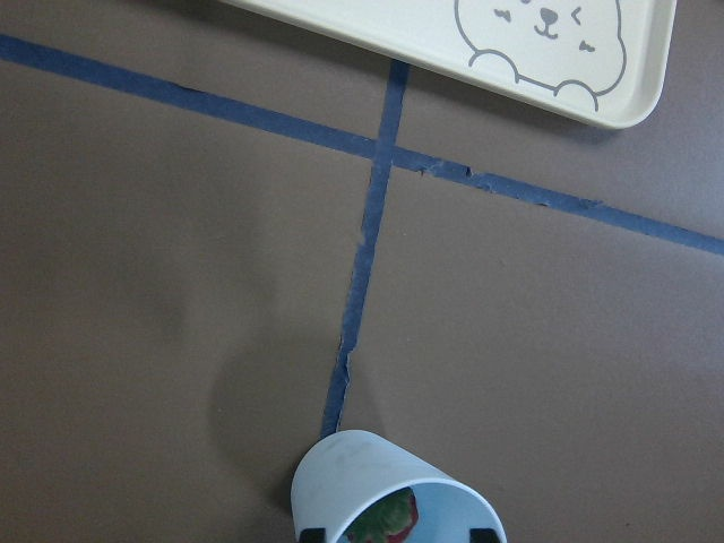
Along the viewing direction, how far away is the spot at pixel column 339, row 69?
25.1 cm.
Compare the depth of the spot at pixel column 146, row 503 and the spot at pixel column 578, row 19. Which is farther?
The spot at pixel column 578, row 19.
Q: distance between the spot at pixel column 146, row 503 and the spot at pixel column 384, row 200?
17.7 cm.
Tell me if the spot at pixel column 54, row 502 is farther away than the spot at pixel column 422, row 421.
No.
